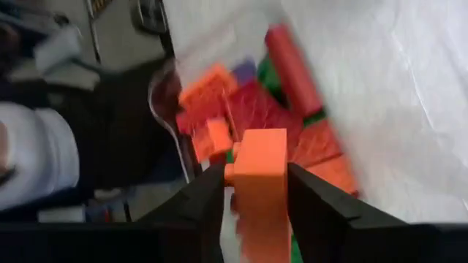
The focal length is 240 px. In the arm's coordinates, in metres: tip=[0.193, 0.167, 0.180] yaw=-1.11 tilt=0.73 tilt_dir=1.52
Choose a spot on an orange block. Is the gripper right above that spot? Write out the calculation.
Orange block: at (260, 158)
Going straight down, the gripper lands at: (334, 151)
Gap right in the picture: about 0.010 m (measured parallel to the ground, though from here the point appears left of the landing spot)
Gap up in the picture: about 0.009 m (measured parallel to the ground, though from here the point appears below the landing spot)
Picture right, in the arm's axes = (cos(yaw), sin(yaw)) = (cos(-1.11), sin(-1.11)) = (0.445, -0.896)
Picture up, in the arm's axes = (-sin(yaw), cos(yaw)) = (0.896, 0.445)
Move = gap right * picture right + gap up * picture up = 0.010 * (0.445, -0.896) + 0.009 * (0.896, 0.445) = (0.013, -0.005) m
Target = tip + move = (0.193, 0.167) + (0.013, -0.005) = (0.206, 0.162) m
Distance to move = sqrt(0.013^2 + (-0.005)^2) = 0.014 m
Lined up (within 0.02 m)? 0.014 < 0.02, so yes
